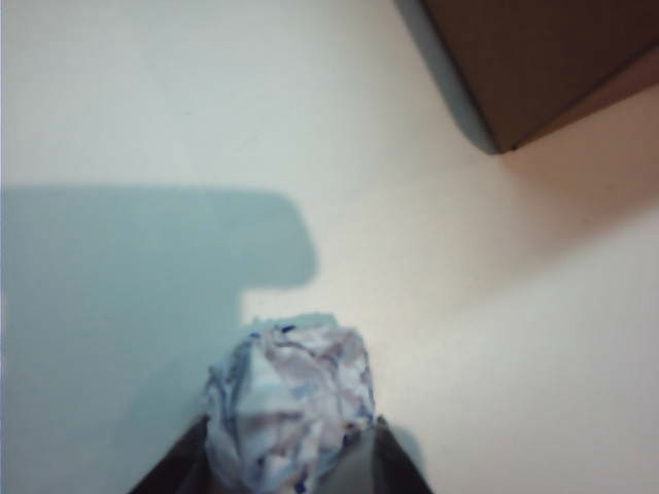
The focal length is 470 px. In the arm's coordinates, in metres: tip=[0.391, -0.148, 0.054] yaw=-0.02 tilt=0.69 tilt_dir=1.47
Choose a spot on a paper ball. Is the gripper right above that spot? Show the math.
Paper ball: pixel (290, 395)
Going straight down, the gripper lands at: (292, 435)
Offset right in the image ≈ 0.000 m
Offset up in the image ≈ 0.008 m
Image right, in the arm's axes = (cos(yaw), sin(yaw)) = (cos(-0.02), sin(-0.02)) = (1.000, -0.020)
Image up, in the arm's axes = (-sin(yaw), cos(yaw)) = (0.020, 1.000)
Move = offset right · image right + offset up · image up = 0.000 · (1.000, -0.020) + 0.008 · (0.020, 1.000) = (0.000, 0.008) m
Target = tip + move = (0.391, -0.148) + (0.000, 0.008) = (0.391, -0.140) m
Length of the move = √(0.000² + 0.008²) = 0.008 m
Lined up (within 0.02 m)? 0.008 < 0.02, so yes
